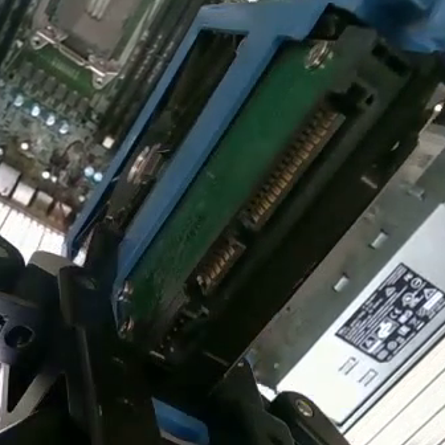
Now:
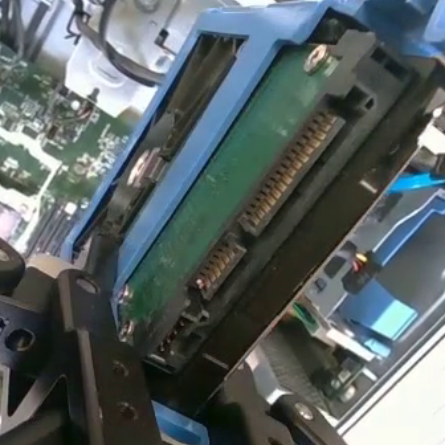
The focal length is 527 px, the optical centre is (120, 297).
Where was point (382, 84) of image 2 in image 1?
moved
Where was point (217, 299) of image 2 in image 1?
moved
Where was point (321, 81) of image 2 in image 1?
moved
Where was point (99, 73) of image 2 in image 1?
out of view
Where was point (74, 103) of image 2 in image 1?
out of view
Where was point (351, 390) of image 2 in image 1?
out of view
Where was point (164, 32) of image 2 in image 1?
out of view
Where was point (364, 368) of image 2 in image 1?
out of view
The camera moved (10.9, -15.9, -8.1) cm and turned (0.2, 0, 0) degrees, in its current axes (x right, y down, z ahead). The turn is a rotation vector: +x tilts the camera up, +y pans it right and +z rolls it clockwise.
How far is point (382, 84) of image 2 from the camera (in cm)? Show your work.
Match in image 1: it moved, so can't triangulate
Depth by eye ≈ 8.9 cm
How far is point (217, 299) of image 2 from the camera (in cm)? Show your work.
Match in image 1: it moved, so can't triangulate
Depth by eye ≈ 10.7 cm
